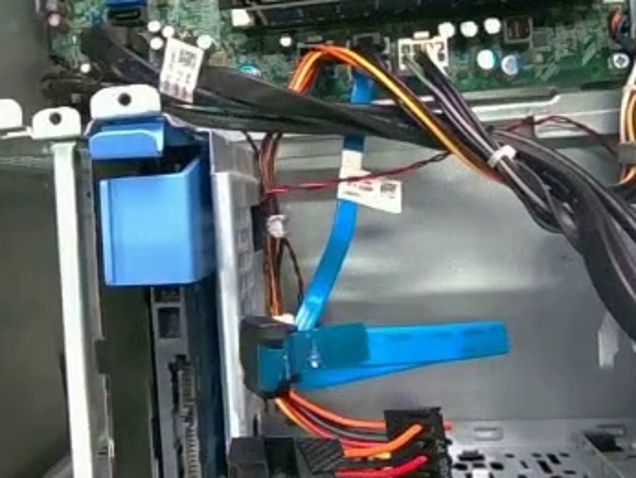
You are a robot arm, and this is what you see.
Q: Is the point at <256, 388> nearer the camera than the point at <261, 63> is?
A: Yes.
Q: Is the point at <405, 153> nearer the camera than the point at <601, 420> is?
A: Yes.
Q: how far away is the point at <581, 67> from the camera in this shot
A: 30.3 cm.
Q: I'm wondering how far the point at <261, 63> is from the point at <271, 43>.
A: 0.9 cm.
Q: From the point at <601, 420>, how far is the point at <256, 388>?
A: 23.3 cm.
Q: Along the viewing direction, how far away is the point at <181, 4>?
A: 30.7 cm.
